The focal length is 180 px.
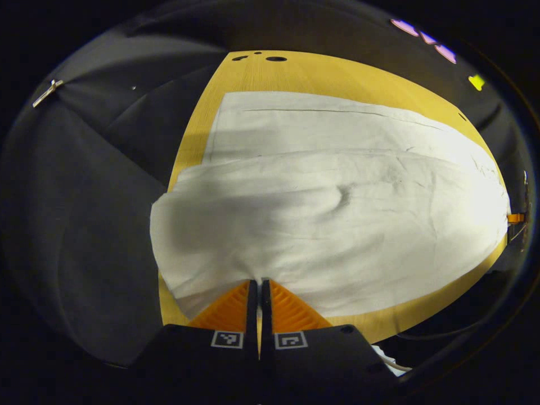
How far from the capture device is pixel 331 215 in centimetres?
15.3

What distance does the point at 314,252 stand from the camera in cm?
14.4

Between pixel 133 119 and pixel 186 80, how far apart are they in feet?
0.693

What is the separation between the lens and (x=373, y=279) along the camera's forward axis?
0.134 metres

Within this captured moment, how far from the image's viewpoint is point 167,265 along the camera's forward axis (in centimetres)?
13.5

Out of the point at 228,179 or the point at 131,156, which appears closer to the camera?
the point at 228,179

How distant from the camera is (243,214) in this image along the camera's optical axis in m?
0.155

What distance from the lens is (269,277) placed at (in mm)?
137

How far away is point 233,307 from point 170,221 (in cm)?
10.5

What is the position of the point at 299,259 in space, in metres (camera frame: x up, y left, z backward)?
(-0.053, -0.025, -0.142)

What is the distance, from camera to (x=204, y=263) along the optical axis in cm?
13.8

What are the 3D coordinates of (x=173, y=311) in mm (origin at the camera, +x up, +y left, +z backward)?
(-121, 93, -127)

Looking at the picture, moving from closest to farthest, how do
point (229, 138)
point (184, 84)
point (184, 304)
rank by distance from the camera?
point (184, 304) < point (229, 138) < point (184, 84)

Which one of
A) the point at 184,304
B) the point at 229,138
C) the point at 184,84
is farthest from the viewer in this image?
the point at 184,84

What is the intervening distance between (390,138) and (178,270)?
0.315 meters

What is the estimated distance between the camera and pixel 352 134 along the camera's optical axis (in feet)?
0.648

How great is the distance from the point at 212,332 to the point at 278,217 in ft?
0.371

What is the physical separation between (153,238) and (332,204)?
0.172m

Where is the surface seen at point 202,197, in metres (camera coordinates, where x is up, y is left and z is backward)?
(0.006, 0.062, -0.158)

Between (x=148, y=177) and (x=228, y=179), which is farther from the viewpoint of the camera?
(x=148, y=177)

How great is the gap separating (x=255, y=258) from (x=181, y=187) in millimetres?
105

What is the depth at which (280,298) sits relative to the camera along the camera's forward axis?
0.366 feet

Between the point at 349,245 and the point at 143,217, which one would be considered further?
the point at 143,217
